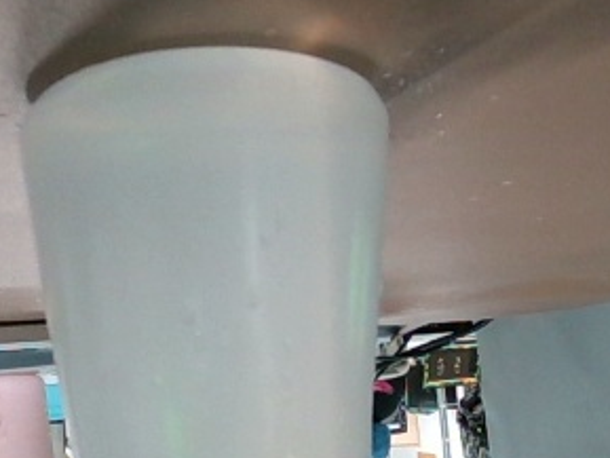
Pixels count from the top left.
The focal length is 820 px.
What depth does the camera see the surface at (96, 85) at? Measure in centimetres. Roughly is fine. 13
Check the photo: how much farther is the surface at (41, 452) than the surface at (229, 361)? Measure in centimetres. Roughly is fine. 52
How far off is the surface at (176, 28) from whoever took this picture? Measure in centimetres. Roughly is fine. 12
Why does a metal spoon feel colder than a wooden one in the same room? Metal conducts heat away from your hand faster than wood does.
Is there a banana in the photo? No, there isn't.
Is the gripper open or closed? The gripper's fingers can't be clearly made out in this photo, so I can't tell whether it is open or closed.
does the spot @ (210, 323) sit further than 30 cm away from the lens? No.
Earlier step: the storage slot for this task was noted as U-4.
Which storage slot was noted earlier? U-4.
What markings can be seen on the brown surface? Small pale specks.
